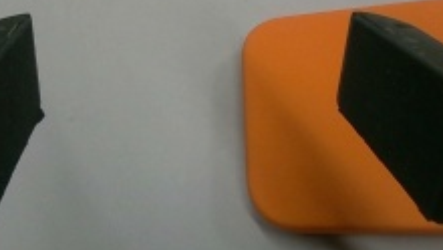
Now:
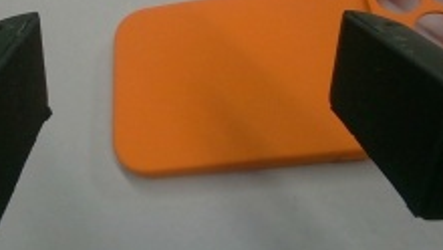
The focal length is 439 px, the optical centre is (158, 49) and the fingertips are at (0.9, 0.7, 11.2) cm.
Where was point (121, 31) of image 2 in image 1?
[250, 43]
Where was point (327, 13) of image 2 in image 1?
out of view
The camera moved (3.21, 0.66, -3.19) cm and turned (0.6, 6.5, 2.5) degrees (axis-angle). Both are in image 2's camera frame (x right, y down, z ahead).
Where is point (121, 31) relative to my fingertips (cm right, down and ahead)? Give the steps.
Match in image 1: (250, 43)
Lens distortion: small
Without the rotation = (250, 43) rotated by (-0.6, -6.5, -2.5) degrees = (199, 45)
Disparity in x = 199 - 121 = 78 px
Pixels from centre = 199 - 158 = 41 px
Depth = (focal length * move right - pixels from centre * move ahead) / disparity = (439 * 3.21 - 41 * (-3.19)) / 78 = (1409.19 - (-130.79)) / 78 = 1539.98 / 78 = 19.7 cm
Right of the camera = (x - centre x) * depth / focal length = (121 - 158) * 19.7 / 439 = -1.7 cm
Down from the camera = (y - centre y) * depth / focal length = (31 - 49) * 19.7 / 439 = -0.8 cm
Offset = (right, down, depth) - fingertips = (-1.7, -0.8, 19.7) - (0.9, 0.7, 11.2) = (-2.6, -1.5, 8.5) cm
Between the fingers? no
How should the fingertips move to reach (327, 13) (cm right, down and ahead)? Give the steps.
Match in image 1: out of view, so can't triangulate
Depth by eye ≈ 17.6 cm
Right of the camera = (x - centre x) * depth / focal length = (327 - 158) * 17.6 / 439 = 6.8 cm
Down from the camera = (y - centre y) * depth / focal length = (13 - 49) * 17.6 / 439 = -1.4 cm
Offset = (right, down, depth) - fingertips = (6.8, -1.4, 17.6) - (0.9, 0.7, 11.2) = (5.9, -2.1, 6.4) cm
Between the fingers? no
